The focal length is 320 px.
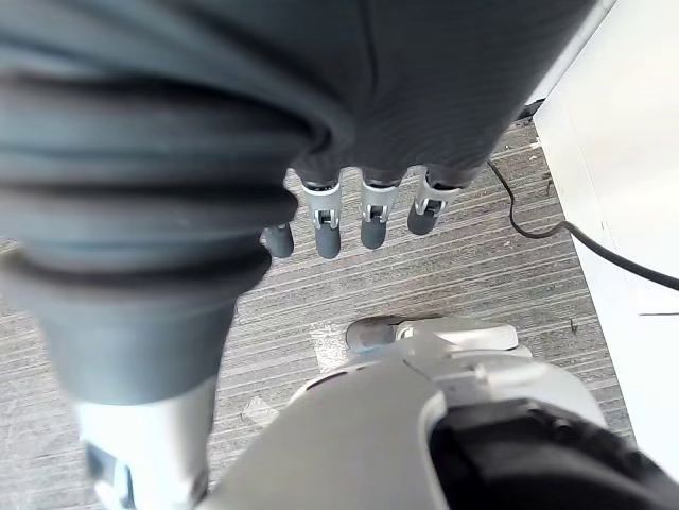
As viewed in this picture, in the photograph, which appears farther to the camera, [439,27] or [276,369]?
[276,369]

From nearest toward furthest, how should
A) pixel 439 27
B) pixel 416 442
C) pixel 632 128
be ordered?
1. pixel 439 27
2. pixel 416 442
3. pixel 632 128

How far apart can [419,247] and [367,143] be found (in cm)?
60.3

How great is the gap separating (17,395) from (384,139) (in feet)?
3.611

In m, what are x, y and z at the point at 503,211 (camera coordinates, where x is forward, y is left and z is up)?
(0.643, -0.345, 0.111)

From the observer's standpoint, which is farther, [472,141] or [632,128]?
[632,128]

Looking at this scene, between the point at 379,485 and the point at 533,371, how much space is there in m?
0.066

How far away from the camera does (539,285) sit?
0.624 meters

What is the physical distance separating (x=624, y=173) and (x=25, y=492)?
4.635 feet

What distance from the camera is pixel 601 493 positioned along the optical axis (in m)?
0.082

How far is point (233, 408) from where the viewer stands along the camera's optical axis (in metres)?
0.691

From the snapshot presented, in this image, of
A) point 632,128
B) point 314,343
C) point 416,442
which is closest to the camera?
point 416,442

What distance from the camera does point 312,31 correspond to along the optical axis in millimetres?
50

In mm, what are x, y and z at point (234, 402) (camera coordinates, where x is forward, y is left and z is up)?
(691, 208, -290)

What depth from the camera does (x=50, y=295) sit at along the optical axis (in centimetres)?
5.0

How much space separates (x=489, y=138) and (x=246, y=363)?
2.276 feet

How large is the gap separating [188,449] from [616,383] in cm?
80.1

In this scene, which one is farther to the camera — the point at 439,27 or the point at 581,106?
the point at 581,106

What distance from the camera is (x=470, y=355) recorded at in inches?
4.93

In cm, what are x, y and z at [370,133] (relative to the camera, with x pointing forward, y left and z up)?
(7.8, -1.0, 3.3)

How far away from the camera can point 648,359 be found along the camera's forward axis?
1.717 ft

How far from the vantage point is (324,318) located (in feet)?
2.220

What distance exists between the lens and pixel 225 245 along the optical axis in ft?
0.199
